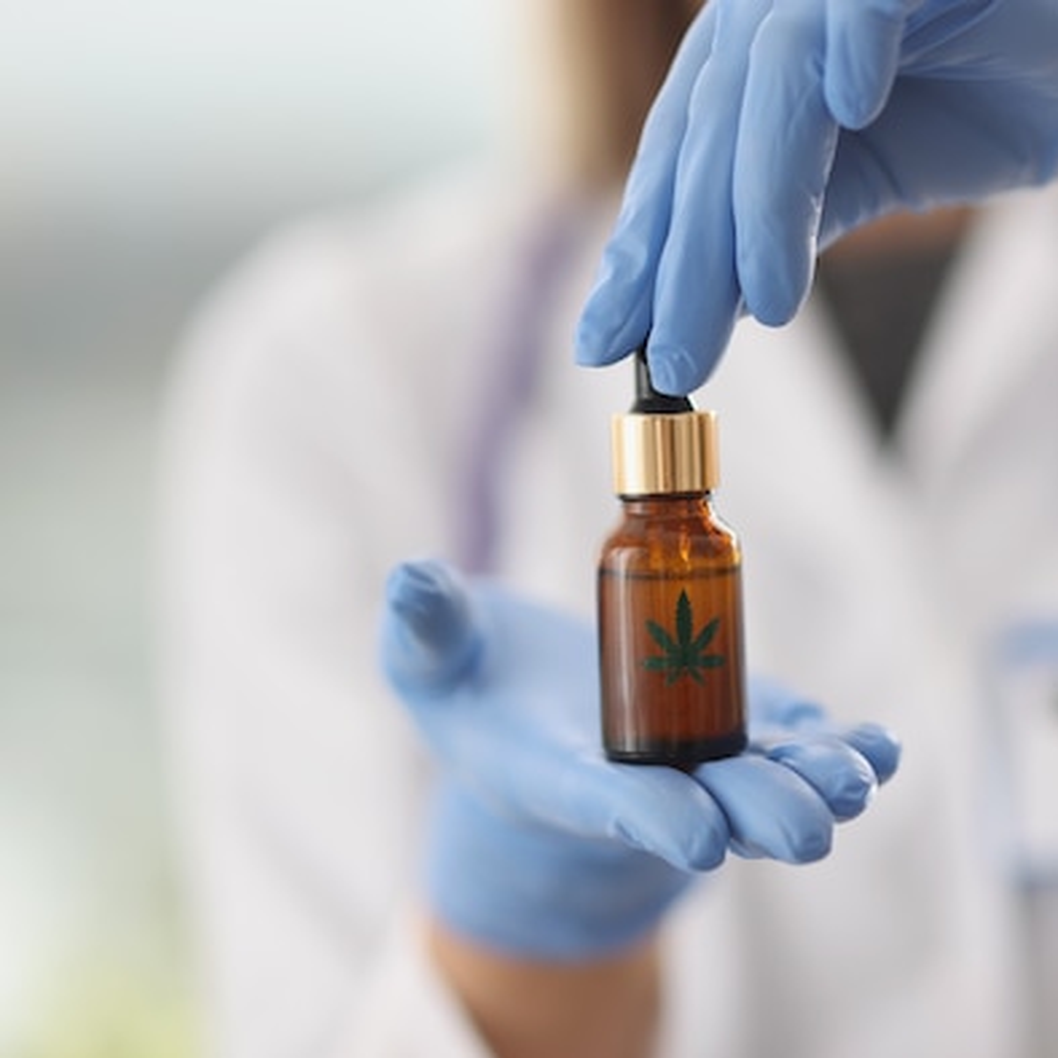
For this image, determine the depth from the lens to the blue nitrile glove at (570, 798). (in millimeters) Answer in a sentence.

The range from the camera to the blue nitrile glove at (570, 798) is 498 mm.

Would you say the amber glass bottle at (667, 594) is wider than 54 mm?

nope

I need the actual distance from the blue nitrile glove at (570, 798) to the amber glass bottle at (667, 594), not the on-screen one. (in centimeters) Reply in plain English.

Straight-line distance, the blue nitrile glove at (570, 798) to the amber glass bottle at (667, 594): 4.3 cm.

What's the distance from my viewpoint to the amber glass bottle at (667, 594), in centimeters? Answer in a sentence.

The amber glass bottle at (667, 594) is at a depth of 48.1 cm.

